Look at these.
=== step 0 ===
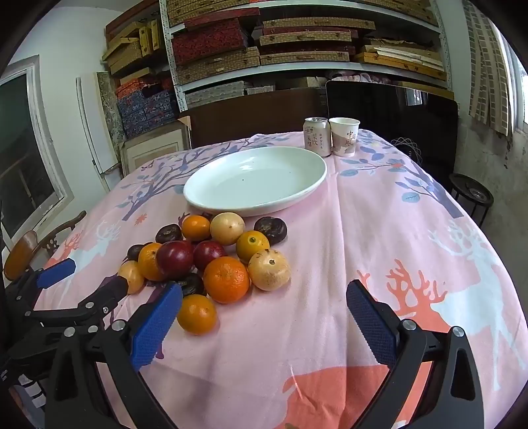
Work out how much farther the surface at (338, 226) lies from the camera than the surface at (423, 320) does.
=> 12.1 centimetres
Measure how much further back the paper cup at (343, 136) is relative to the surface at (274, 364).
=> 26.3 centimetres
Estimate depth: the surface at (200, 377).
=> 12.9 centimetres
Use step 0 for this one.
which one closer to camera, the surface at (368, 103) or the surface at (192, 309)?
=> the surface at (192, 309)
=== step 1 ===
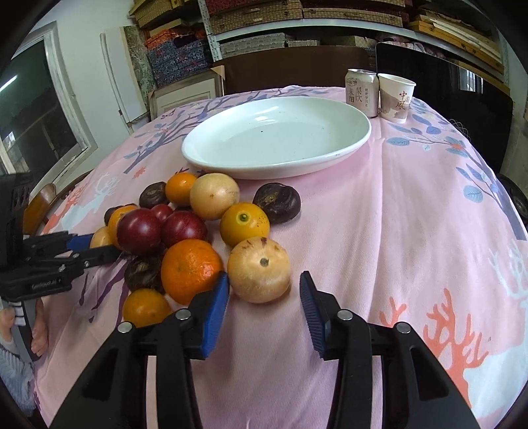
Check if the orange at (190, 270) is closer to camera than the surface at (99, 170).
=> yep
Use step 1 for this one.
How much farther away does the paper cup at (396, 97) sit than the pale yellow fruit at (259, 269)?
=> 12.7 centimetres
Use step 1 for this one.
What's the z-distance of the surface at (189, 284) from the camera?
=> 11.3 centimetres
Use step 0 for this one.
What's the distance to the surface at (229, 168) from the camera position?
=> 43.3 centimetres
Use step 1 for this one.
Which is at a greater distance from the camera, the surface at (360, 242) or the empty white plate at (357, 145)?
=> the empty white plate at (357, 145)
